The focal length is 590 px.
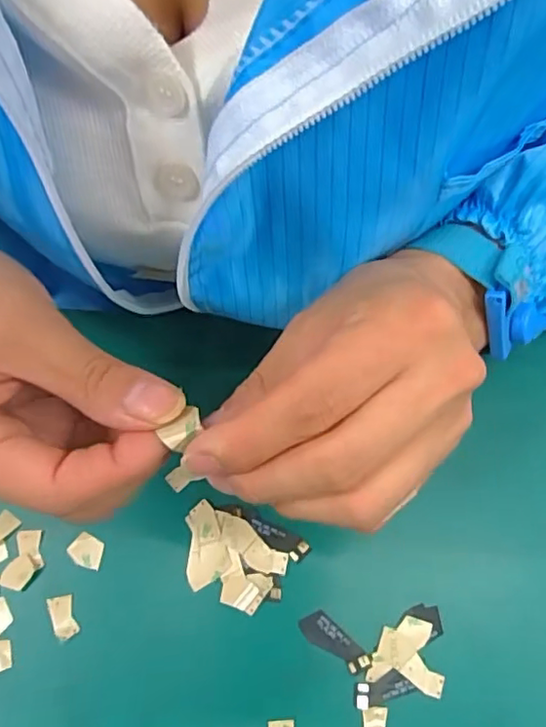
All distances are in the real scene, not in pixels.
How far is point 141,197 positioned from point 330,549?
0.18 m

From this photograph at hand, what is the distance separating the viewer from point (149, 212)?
22.1cm

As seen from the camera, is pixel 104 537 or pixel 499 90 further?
pixel 104 537

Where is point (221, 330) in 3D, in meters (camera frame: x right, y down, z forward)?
(-0.026, -0.014, 0.330)

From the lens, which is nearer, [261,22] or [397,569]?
[261,22]

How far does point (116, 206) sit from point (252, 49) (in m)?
0.08

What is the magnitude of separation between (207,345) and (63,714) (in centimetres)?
19.2

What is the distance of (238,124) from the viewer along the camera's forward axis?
0.17 metres

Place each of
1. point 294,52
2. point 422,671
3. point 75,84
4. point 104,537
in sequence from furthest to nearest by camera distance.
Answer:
point 104,537 → point 422,671 → point 75,84 → point 294,52

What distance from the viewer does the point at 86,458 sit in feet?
0.59

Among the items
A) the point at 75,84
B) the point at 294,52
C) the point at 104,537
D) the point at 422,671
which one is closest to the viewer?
the point at 294,52

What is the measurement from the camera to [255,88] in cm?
16.2

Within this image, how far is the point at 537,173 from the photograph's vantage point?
22.5 cm

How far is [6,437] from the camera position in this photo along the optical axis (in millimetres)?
176

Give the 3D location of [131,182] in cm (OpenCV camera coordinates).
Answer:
(-4.7, -5.9, 21.4)

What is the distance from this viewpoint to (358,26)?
5.91 inches

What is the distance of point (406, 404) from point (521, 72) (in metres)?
0.12

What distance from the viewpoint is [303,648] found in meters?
0.26

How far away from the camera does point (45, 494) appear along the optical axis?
0.567 ft

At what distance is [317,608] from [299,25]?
23.1cm

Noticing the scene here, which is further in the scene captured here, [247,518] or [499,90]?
[247,518]

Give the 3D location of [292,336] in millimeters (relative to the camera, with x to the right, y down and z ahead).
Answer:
(8, -7, 198)

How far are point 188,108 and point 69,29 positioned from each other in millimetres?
36
